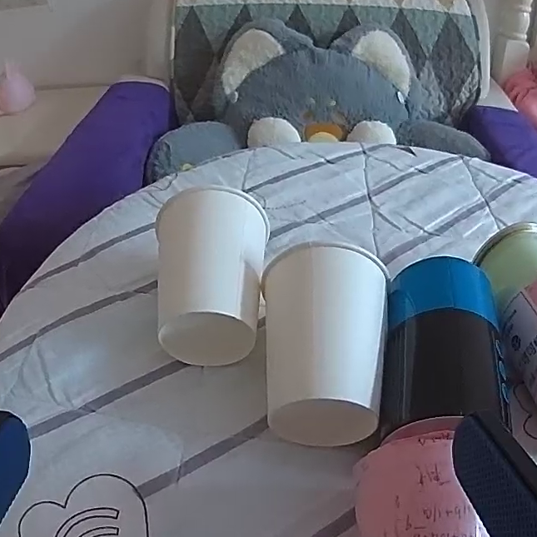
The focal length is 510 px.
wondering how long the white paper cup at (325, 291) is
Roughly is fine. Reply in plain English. That's around 10 cm.
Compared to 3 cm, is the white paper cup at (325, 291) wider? yes
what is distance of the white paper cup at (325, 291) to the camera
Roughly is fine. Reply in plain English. 25 cm.
